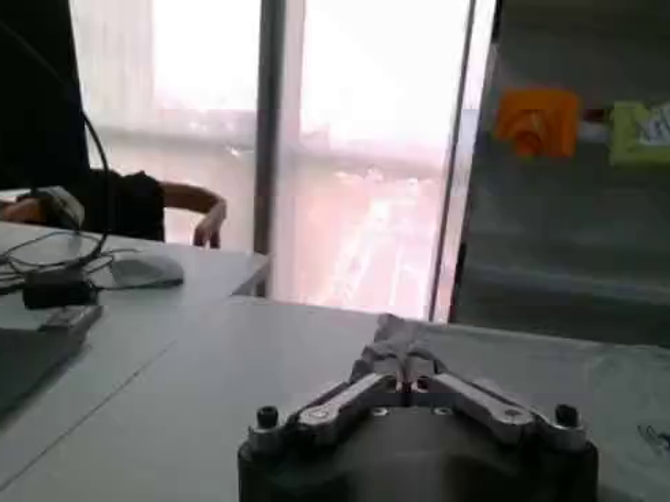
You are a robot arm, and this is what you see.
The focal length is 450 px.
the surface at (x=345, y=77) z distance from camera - 1.61m
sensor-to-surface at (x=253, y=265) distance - 0.77m
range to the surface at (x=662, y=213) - 1.31m
